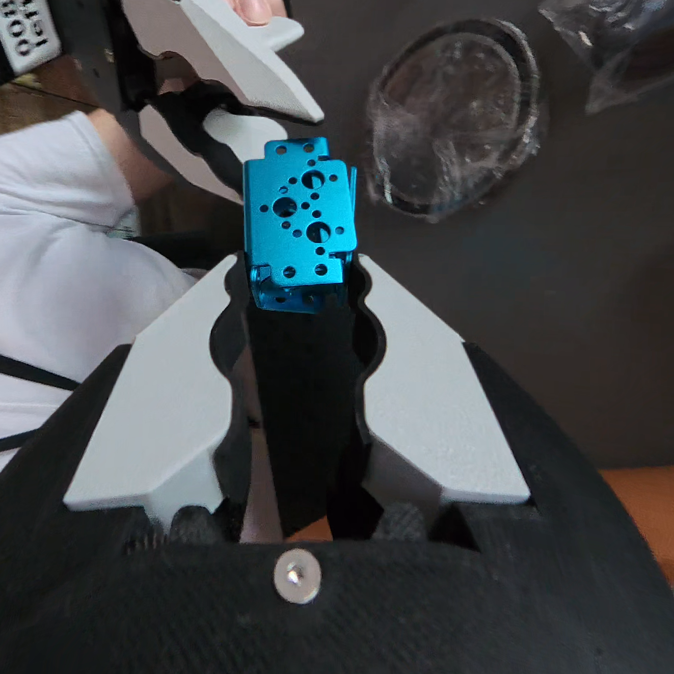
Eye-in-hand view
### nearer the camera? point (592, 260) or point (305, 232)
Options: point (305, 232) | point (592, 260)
point (305, 232)

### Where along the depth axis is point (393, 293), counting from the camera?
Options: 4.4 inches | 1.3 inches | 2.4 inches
4.4 inches

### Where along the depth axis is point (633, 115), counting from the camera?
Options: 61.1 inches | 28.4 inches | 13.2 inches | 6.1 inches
6.1 inches

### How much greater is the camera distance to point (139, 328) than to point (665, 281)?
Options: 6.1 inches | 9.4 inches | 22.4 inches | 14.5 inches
9.4 inches

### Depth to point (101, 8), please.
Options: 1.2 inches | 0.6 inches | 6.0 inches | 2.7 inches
6.0 inches

